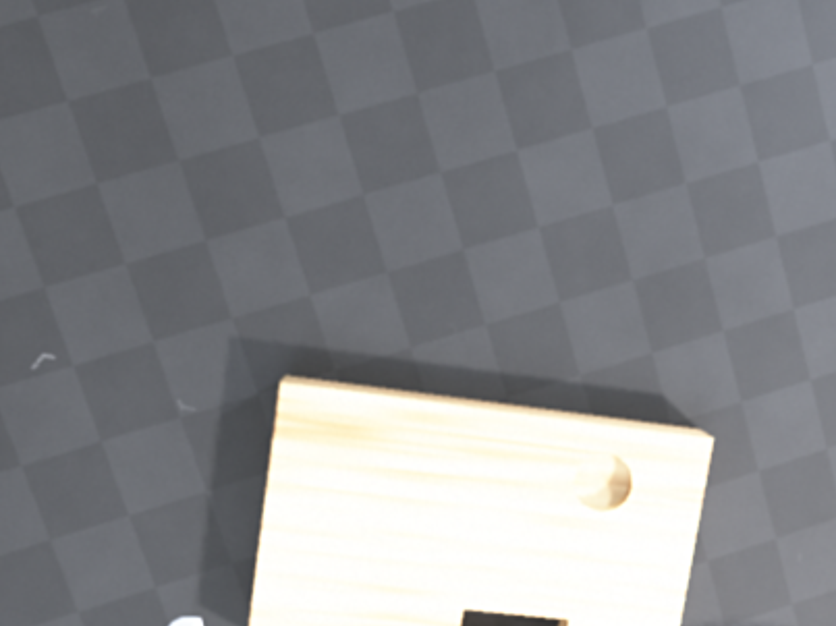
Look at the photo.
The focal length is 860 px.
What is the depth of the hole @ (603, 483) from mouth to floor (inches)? 0.2 inches
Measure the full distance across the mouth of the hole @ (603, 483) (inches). 0.8 inches
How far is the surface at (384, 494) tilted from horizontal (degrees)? 0°
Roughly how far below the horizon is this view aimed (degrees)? 85°
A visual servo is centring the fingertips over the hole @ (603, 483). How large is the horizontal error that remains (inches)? 2.5 inches
